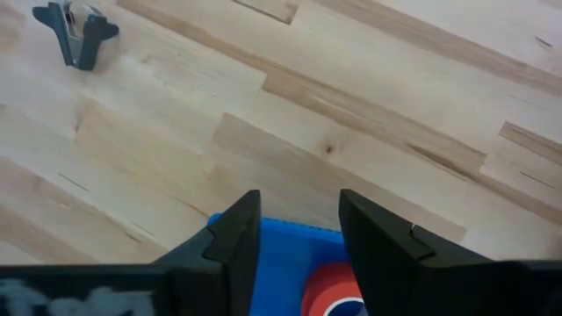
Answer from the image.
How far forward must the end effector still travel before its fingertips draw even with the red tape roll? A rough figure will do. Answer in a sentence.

Along the tool axis, the red tape roll sits beyond the tool tip by 6 cm.

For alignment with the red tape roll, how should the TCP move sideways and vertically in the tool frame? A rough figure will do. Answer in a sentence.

The lateral and vertical move bringing the gripper in line with the red tape roll is 2 cm to the right and 10 cm down.

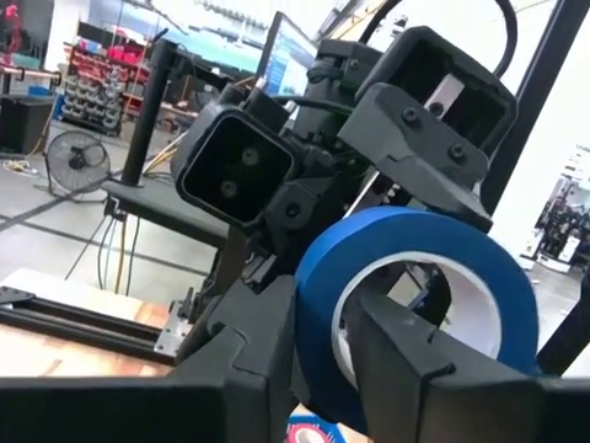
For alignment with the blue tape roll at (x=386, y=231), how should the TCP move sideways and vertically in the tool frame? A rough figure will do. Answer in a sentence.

The lateral and vertical move bringing the gripper in line with the blue tape roll at (x=386, y=231) is 2 cm to the right and 2 cm up.

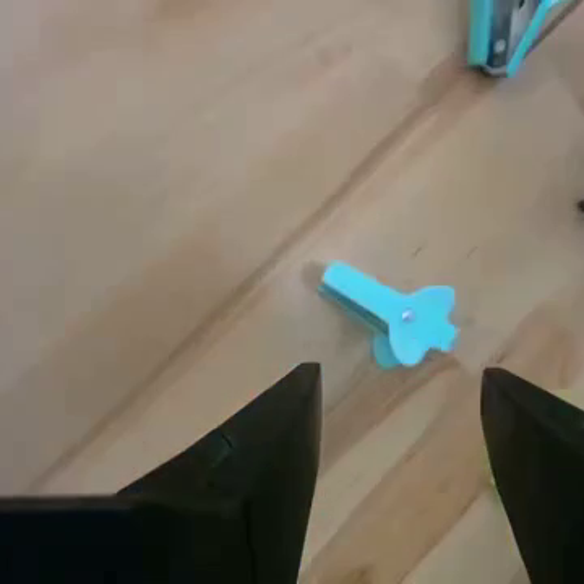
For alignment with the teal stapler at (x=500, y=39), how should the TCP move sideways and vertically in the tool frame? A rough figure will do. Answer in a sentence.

The lateral and vertical move bringing the gripper in line with the teal stapler at (x=500, y=39) is 5 cm to the right and 8 cm up.

